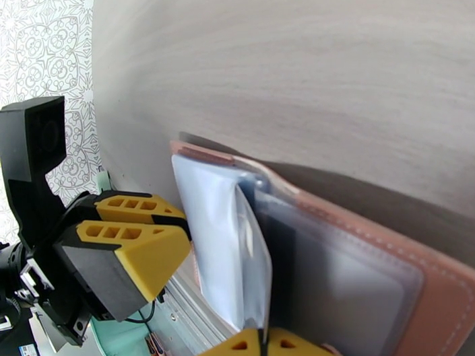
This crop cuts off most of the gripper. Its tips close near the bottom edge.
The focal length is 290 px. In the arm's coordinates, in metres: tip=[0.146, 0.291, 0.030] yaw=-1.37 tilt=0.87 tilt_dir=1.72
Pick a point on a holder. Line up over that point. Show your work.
Holder: pixel (438, 297)
Spot straight below the gripper: (302, 323)
Gap right in the picture: about 0.040 m
Gap up in the picture: about 0.037 m
Picture right, in the arm's axes = (cos(yaw), sin(yaw)) = (cos(-1.37), sin(-1.37)) = (0.199, -0.980)
Picture up, in the arm's axes = (-sin(yaw), cos(yaw)) = (0.980, 0.199)
Move = gap right * picture right + gap up * picture up = 0.040 * (0.199, -0.980) + 0.037 * (0.980, 0.199) = (0.044, -0.032) m
Goal = tip + move = (0.146, 0.291) + (0.044, -0.032) = (0.190, 0.259) m
Distance to move = sqrt(0.044^2 + (-0.032)^2) = 0.054 m
Already lined up (within 0.02 m)? 0.054 >= 0.02, so no
